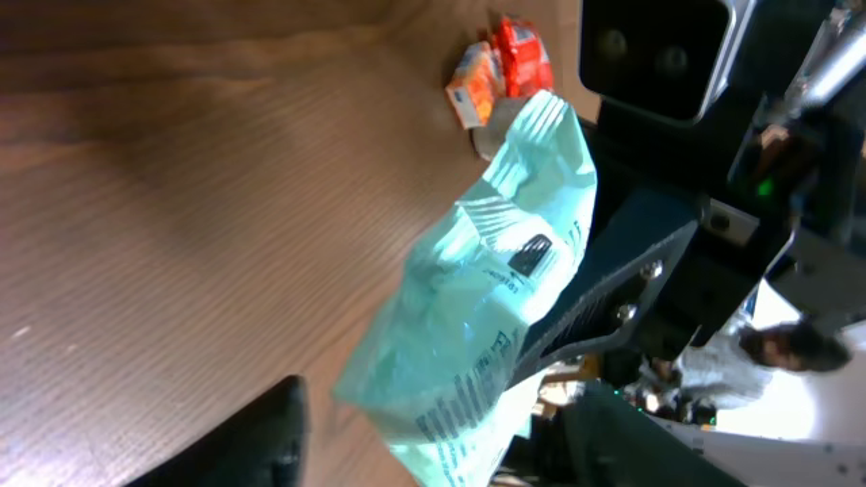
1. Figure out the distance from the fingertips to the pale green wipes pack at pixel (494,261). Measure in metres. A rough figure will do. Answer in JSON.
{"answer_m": 0.03}
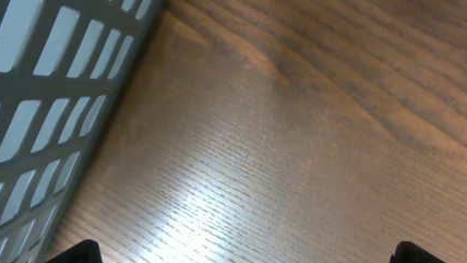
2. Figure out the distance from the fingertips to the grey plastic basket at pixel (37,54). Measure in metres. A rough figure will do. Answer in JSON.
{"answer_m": 0.09}
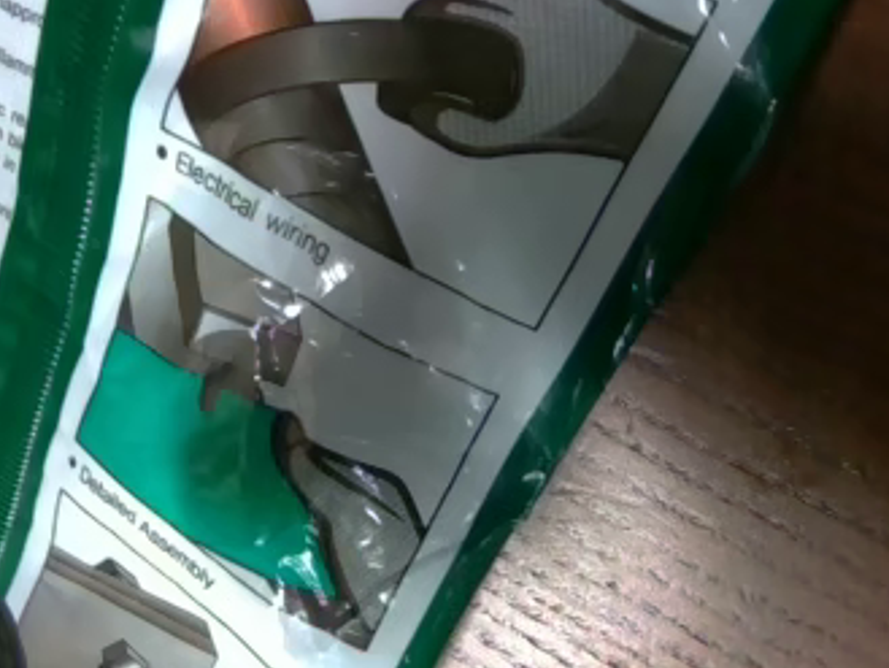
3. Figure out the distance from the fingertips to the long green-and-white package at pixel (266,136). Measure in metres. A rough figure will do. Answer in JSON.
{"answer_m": 0.06}
